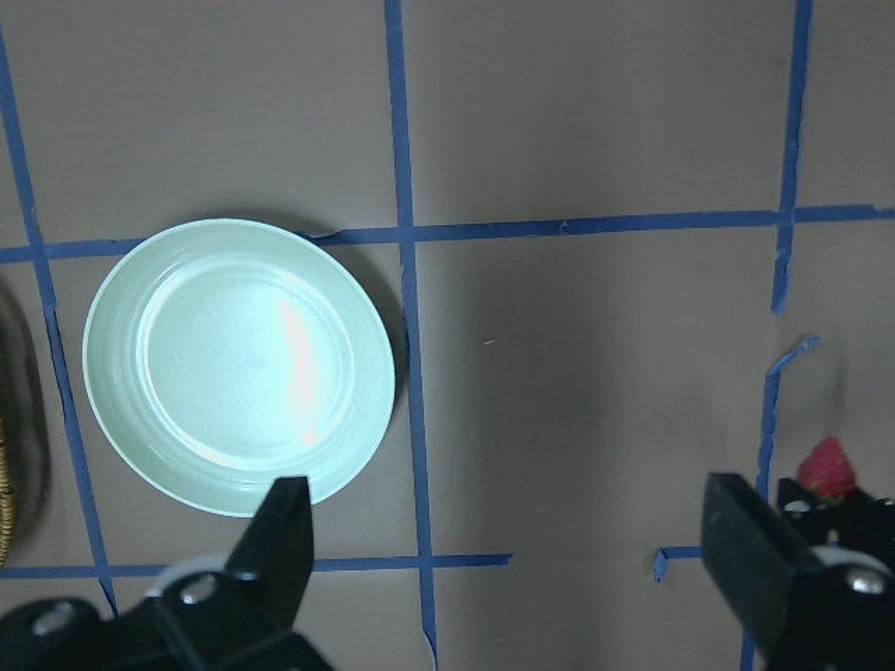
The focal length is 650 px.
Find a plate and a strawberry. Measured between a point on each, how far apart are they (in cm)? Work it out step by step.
Plate: pixel (241, 364), depth ≈ 43.0 cm
Strawberry: pixel (825, 474), depth ≈ 32.6 cm
Gap in the image plane ≈ 33.1 cm
Depth gap = 43.0 − 32.6 = 10.4 cm
Distance = √(gap in the image plane² + depth gap²) = √(33.1² + 10.4²) = 34.7 cm
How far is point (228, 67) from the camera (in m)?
0.389
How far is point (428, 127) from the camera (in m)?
0.396
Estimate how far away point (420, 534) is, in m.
0.465
